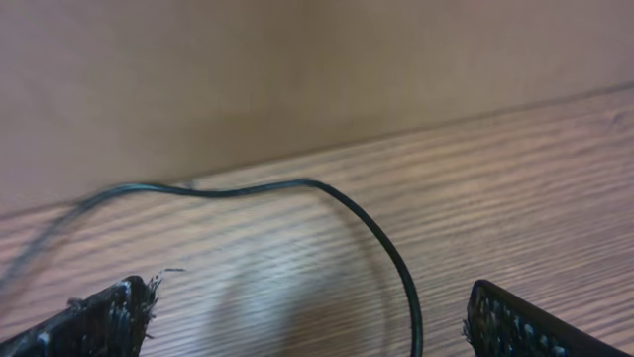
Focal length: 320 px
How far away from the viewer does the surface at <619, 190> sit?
224 mm
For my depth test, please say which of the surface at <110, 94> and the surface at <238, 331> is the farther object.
the surface at <238, 331>
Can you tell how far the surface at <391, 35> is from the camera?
147 mm
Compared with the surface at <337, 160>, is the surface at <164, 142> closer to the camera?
yes
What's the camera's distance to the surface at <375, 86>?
179 mm
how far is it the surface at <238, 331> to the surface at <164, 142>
113 mm
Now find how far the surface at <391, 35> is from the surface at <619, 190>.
209 mm
